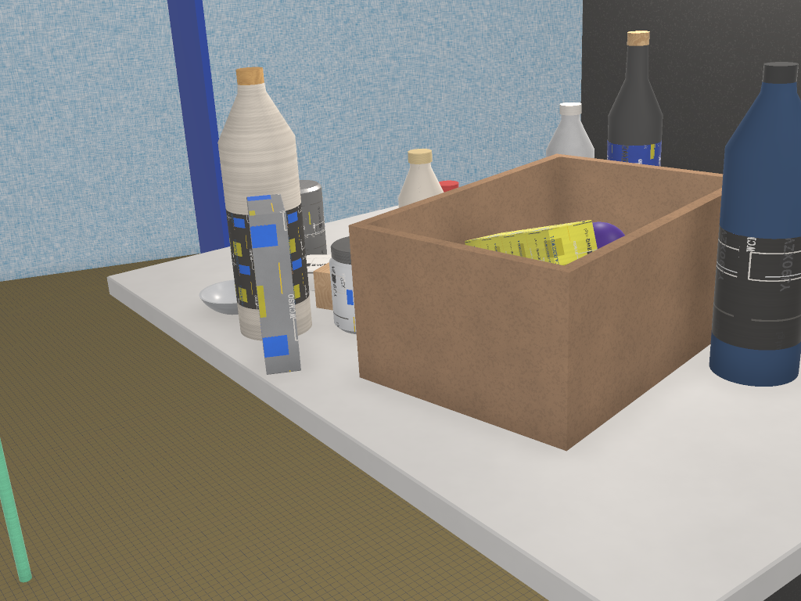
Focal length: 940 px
1. Depth of the box at [544, 242] from the viewer?
(A) 0.9 m
(B) 1.5 m
(A) 0.9 m
2. farther from camera: the spot at [553, 1] than the bottle at [256, 173]?
(A) No
(B) Yes
(B) Yes
3. Looking at this photo, what's the depth of the spot at [61, 585]?
(A) 2.2 m
(B) 3.5 m
(A) 2.2 m
4. Using depth, how far is the box at [544, 242] from the bottle at [256, 173]?
(A) 0.2 m
(B) 0.6 m
(C) 0.3 m
(D) 1.2 m
(C) 0.3 m
5. Camera-to-spot at [496, 402] range?
(A) 0.9 m
(B) 1.6 m
(A) 0.9 m
6. Tell me the distance between the camera and the spot at [507, 54].
(A) 7.7 m
(B) 4.7 m
(B) 4.7 m
7. which is nearer, the spot at [208, 458] or the spot at [101, 296]
(A) the spot at [208, 458]
(B) the spot at [101, 296]
(A) the spot at [208, 458]
8. Q: distance between the spot at [496, 402] and the spot at [101, 296]?
(A) 0.8 m
(B) 3.4 m
(C) 1.6 m
(B) 3.4 m
